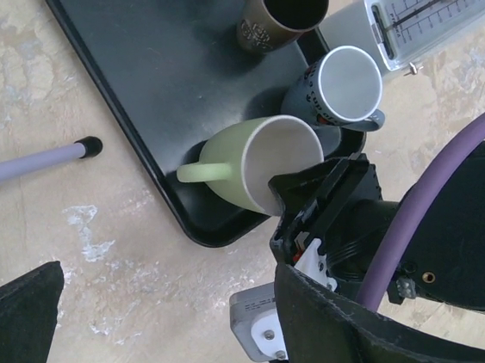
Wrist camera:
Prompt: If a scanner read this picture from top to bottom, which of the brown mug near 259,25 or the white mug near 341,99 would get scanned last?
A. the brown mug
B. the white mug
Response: B

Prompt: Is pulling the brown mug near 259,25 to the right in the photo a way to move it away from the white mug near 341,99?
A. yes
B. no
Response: B

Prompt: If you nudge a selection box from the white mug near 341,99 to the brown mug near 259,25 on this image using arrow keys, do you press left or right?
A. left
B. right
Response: A

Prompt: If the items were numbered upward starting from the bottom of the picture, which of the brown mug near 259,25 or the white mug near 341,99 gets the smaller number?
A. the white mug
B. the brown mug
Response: A

